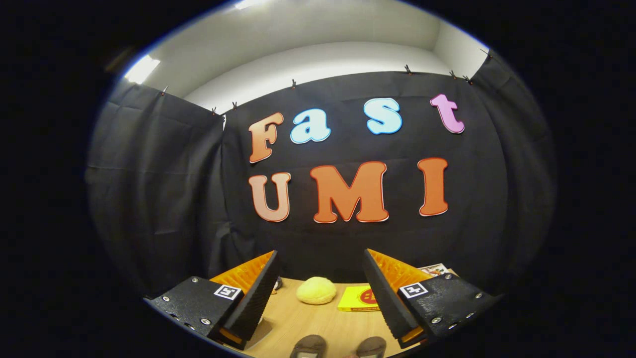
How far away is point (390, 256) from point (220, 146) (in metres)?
1.41

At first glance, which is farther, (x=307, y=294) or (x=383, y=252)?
(x=383, y=252)

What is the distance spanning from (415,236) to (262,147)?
104.5 centimetres

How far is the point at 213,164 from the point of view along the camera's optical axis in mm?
1009

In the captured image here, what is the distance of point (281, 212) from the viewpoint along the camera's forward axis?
90.3 centimetres

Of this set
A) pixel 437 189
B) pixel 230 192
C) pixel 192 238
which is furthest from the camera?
pixel 230 192

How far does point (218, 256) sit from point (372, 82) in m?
1.61

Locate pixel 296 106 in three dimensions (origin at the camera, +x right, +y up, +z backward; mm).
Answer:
(-159, 559, -884)

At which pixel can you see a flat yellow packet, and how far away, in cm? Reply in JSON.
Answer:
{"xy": [359, 299], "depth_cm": 48.1}

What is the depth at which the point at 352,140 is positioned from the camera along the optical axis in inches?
30.38

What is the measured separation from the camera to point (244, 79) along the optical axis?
3.624ft

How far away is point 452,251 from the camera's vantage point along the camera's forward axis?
580mm

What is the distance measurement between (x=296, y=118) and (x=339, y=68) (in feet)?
1.75

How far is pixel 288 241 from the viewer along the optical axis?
888 millimetres

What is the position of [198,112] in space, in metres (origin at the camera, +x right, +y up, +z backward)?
(-0.987, 0.672, -0.886)

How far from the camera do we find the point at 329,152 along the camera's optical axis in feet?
2.66

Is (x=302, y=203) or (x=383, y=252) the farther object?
(x=302, y=203)

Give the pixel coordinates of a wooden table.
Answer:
(303, 323)

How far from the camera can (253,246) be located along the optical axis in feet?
3.30
